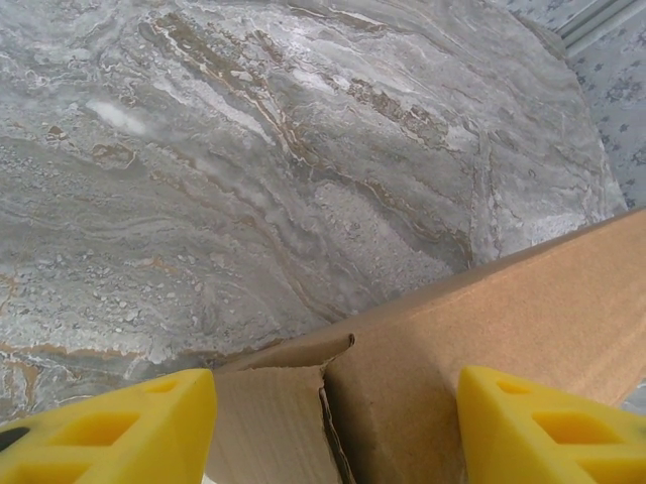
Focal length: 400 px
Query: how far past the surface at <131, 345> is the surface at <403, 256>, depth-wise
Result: 11.7 centimetres
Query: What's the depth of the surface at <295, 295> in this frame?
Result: 26.2 centimetres
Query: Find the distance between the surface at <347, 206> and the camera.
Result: 30.7 centimetres
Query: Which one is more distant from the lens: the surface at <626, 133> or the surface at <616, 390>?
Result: The surface at <626, 133>
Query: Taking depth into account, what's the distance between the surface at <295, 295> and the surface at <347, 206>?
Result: 8.6 centimetres
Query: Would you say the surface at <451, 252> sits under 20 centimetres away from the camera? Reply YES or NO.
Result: NO
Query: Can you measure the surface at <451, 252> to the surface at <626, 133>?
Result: 50.6 centimetres
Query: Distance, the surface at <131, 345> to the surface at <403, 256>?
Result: 20.5 centimetres
